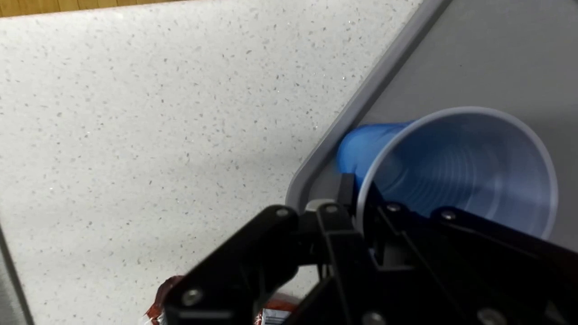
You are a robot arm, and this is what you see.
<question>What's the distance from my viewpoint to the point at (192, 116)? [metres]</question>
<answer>0.266 m</answer>
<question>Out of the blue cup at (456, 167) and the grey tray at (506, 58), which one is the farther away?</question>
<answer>the grey tray</answer>
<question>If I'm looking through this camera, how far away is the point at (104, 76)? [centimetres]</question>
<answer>25.7 cm</answer>
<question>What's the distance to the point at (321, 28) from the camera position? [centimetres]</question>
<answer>25.8 cm</answer>
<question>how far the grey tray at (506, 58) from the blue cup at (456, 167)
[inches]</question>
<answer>5.2 in</answer>
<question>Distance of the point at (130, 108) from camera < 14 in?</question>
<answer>yes</answer>
